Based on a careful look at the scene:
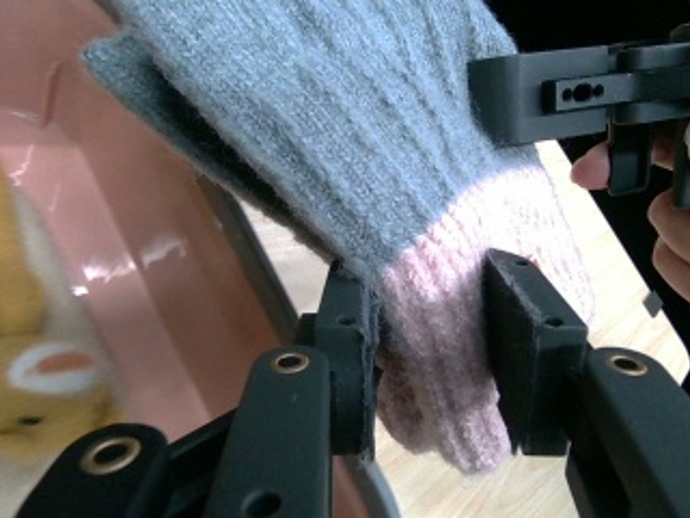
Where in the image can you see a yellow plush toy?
[5, 357]

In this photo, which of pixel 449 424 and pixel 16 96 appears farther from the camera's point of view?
pixel 16 96

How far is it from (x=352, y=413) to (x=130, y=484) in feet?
0.110

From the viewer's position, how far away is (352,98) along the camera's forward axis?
0.089 m

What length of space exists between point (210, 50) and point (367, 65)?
0.128 ft

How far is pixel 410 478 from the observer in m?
0.261

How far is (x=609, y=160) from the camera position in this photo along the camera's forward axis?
6.33 inches

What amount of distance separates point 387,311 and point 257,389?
0.034 metres

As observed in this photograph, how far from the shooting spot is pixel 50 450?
0.148 meters

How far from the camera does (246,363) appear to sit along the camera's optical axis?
18.5 cm

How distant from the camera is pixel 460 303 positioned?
92 millimetres

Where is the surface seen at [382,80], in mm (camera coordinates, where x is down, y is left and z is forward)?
(-42, -9, 109)

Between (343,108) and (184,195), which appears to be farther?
(184,195)

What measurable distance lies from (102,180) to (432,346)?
20.7 centimetres

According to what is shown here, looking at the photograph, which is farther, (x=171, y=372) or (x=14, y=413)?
(x=171, y=372)

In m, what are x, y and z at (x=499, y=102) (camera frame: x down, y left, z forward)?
(-0.042, -0.042, 0.122)

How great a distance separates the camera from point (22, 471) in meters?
0.143

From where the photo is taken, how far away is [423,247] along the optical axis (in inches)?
3.53
